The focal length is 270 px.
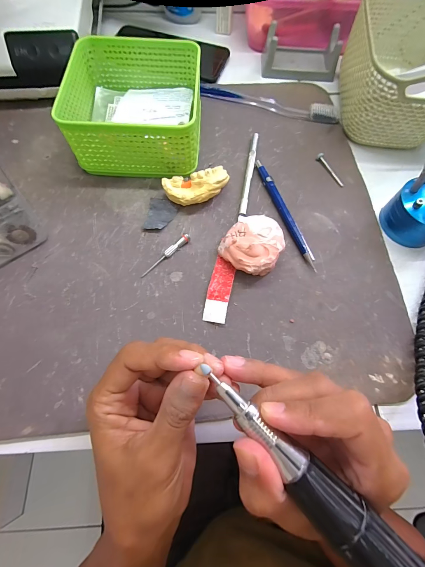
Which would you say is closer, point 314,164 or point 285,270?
point 285,270

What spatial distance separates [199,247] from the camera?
267 millimetres

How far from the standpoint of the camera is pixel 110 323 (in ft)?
0.779

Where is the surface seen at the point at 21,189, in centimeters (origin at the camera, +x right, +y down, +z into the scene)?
(-20.0, -9.8, 28.3)

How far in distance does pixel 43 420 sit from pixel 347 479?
0.211 m

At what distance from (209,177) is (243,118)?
0.130 metres

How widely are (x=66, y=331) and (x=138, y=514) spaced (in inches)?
5.94

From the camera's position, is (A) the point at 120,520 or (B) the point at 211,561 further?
(B) the point at 211,561

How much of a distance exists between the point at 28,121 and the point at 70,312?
0.801 ft

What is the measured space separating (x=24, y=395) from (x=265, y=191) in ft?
0.953

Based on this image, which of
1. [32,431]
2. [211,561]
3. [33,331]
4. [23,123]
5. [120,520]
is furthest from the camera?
[23,123]

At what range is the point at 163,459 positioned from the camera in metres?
0.144

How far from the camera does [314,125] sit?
33.5 cm

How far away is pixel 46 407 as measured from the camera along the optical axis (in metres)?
0.212

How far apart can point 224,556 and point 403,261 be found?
1.151ft

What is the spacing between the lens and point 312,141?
32.5 centimetres

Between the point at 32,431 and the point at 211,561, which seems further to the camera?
the point at 211,561

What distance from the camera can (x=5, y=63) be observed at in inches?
11.20

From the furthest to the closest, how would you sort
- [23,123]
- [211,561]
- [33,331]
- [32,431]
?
[23,123]
[211,561]
[33,331]
[32,431]

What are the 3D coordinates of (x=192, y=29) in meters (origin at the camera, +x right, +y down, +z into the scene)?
(-0.030, -0.378, 0.402)

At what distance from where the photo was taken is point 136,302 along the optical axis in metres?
0.245

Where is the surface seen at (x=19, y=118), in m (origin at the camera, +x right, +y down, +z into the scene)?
(-0.226, -0.193, 0.318)

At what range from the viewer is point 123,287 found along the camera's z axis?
25.0 cm
